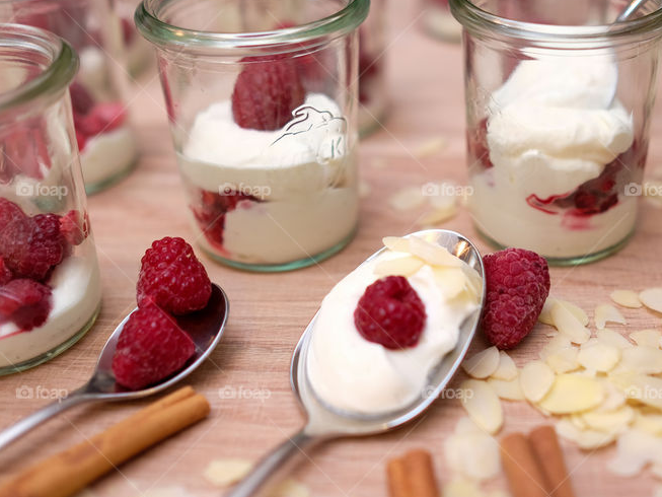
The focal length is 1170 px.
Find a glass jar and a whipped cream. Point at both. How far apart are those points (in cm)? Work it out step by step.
Glass jar: pixel (264, 105), depth ≈ 33.3 cm
Whipped cream: pixel (373, 362), depth ≈ 28.6 cm
Gap across the image ≈ 7.5 cm
Depth gap = 33.3 − 28.6 = 4.7 cm
Total distance = √(gap across the image² + depth gap²) = √(7.5² + 4.7²) = 8.9 cm
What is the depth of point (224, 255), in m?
0.346
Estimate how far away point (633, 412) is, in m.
0.294
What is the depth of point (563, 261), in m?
0.346
